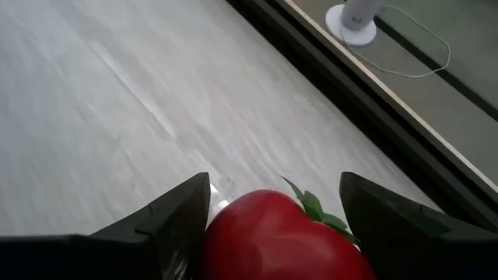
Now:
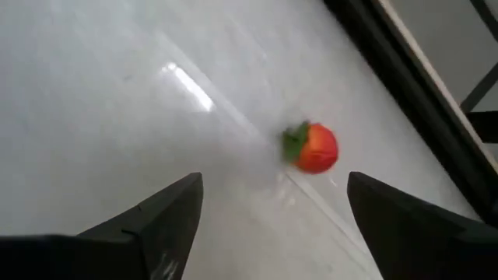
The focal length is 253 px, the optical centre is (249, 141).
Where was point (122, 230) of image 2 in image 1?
on the gripper
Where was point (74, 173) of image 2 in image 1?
out of view
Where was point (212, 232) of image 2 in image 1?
out of view
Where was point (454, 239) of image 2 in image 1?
on the gripper
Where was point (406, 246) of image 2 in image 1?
on the gripper
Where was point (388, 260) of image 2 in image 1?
on the gripper
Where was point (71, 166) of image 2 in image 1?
out of view
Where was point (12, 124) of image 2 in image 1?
out of view
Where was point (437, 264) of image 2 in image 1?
on the gripper
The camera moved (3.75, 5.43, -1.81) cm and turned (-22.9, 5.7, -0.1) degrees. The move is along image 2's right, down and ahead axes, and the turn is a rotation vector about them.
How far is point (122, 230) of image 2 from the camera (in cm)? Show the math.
Match in image 1: it moves with the camera, so can't triangulate
Depth by eye ≈ 6.0 cm
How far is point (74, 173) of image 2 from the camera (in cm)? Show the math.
Match in image 1: out of view, so can't triangulate
Depth by eye ≈ 15.2 cm
